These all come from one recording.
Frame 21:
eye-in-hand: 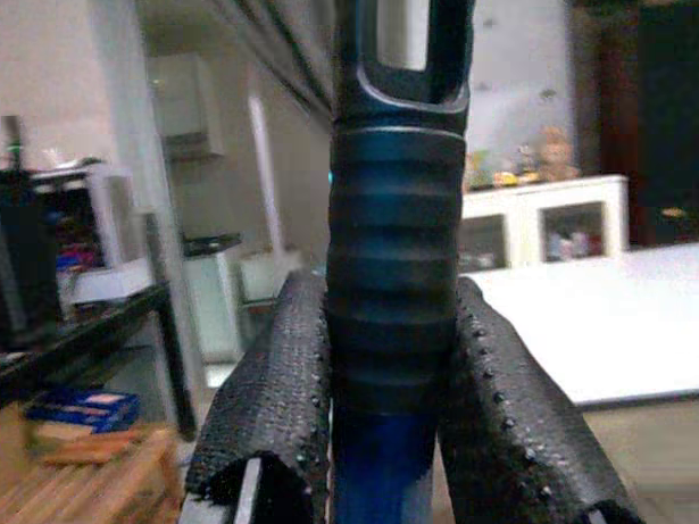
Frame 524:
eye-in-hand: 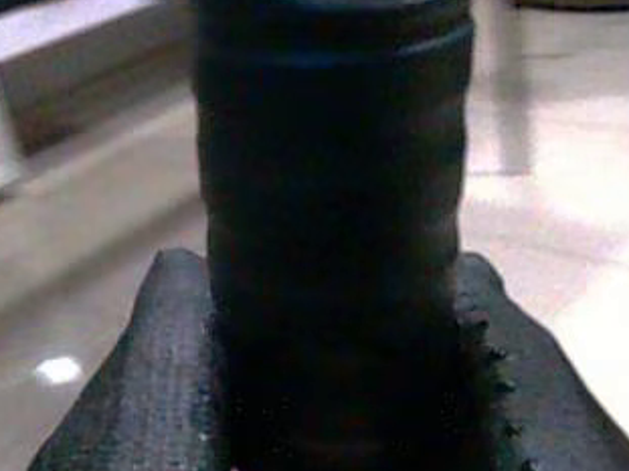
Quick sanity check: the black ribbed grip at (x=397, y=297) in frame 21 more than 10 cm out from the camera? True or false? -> false
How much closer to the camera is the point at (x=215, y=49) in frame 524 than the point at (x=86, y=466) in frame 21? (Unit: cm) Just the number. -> 90.6
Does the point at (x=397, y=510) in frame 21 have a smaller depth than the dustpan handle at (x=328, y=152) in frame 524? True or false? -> false
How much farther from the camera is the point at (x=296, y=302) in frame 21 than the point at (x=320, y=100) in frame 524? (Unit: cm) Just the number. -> 2.0
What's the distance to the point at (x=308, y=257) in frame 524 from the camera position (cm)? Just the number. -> 6.8
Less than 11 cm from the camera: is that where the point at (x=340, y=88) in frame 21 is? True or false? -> true
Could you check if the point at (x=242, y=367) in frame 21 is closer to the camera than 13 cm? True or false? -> true
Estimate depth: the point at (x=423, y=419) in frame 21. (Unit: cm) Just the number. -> 8.0
